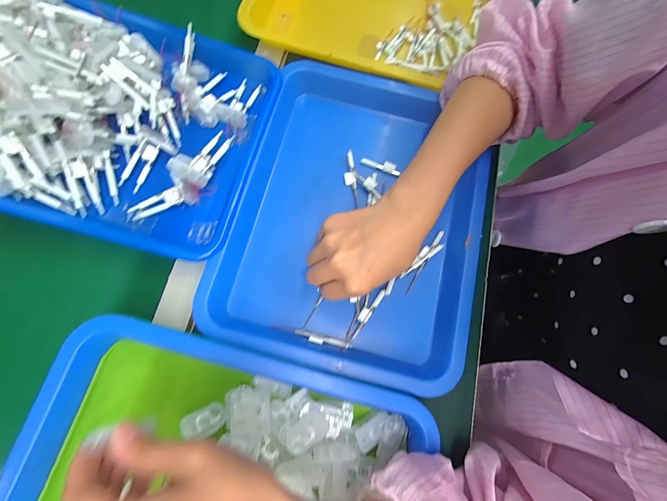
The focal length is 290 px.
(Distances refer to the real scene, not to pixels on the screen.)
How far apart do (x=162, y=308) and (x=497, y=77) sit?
395mm

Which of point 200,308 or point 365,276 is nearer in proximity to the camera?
point 365,276

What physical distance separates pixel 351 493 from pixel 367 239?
8.53 inches

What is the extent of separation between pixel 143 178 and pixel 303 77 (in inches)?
8.54

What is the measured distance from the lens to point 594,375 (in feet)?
0.67

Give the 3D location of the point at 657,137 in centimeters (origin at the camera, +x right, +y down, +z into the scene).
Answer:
(19.8, -6.9, 17.6)

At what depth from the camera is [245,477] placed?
0.17 meters

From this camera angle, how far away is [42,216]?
0.26 m

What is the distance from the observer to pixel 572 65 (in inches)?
8.56

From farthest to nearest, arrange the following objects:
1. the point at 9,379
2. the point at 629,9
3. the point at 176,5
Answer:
1. the point at 176,5
2. the point at 9,379
3. the point at 629,9

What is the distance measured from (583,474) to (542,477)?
4.3 centimetres

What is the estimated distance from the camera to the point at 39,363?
768mm

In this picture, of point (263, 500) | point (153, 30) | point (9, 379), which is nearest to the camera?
point (263, 500)

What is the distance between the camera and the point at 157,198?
297mm

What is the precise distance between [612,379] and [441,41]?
1.329 ft

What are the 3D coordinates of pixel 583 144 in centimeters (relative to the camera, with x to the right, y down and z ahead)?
(22.5, -9.5, 25.8)

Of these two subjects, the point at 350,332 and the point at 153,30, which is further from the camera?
the point at 153,30

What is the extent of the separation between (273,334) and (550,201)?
287 mm

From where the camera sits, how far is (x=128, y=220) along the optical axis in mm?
295

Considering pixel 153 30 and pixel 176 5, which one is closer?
pixel 153 30

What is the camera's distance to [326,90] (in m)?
0.36

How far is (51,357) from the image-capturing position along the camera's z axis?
2.574 ft

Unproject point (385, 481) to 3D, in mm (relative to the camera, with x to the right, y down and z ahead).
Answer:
(38, 169, 210)
